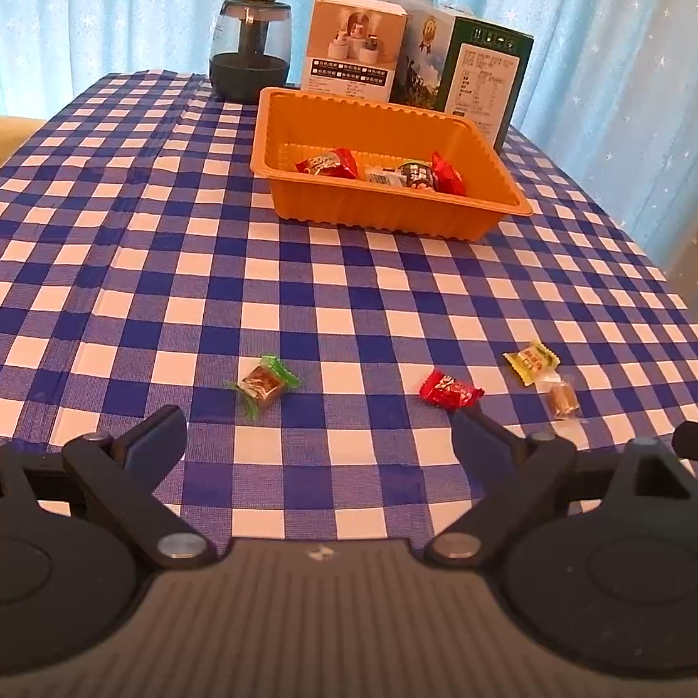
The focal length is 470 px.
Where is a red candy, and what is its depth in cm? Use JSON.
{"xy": [449, 389], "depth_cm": 30.1}
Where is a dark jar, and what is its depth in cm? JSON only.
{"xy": [249, 50], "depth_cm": 64.6}
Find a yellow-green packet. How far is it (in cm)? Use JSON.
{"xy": [532, 362], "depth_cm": 34.1}
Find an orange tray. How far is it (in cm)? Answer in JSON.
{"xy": [483, 210], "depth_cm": 43.0}
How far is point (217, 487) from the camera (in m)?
0.242
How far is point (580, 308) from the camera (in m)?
0.420
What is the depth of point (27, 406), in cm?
25.0
